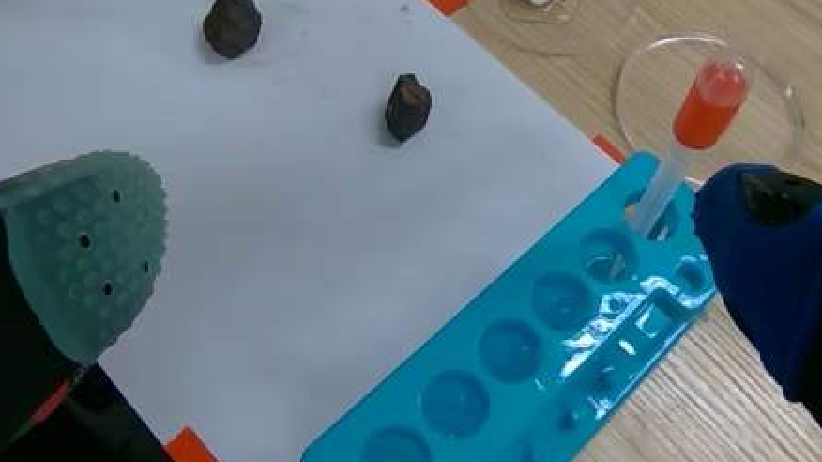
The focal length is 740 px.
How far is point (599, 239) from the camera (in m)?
0.288
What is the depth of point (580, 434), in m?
0.259
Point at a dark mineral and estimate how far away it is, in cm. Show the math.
Position in the image: (233, 19)
Edge pixels: (211, 46), (254, 3)
Apparent span = sqrt((254 - 211)^2 + (46 - 3)^2) = 61 px
Physical span ≈ 2.7 cm
Distance from the camera = focal length * physical span / apparent span = 740 * 2.7 / 61 = 32.8 cm
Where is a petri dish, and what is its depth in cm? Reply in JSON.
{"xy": [571, 25], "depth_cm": 37.2}
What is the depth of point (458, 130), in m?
0.332
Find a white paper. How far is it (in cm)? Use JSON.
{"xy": [329, 245], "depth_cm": 29.7}
